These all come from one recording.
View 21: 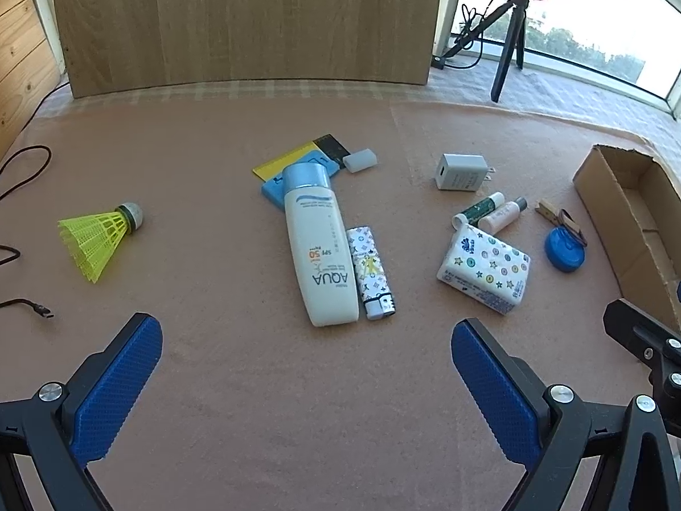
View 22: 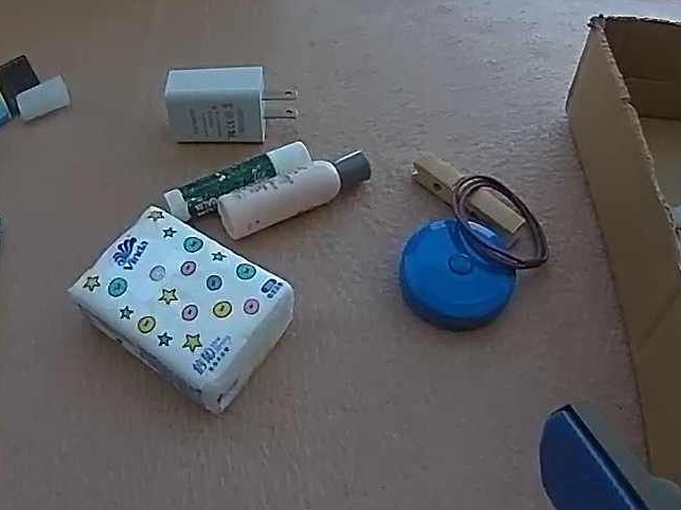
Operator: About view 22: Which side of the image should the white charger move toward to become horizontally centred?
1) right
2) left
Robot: 1
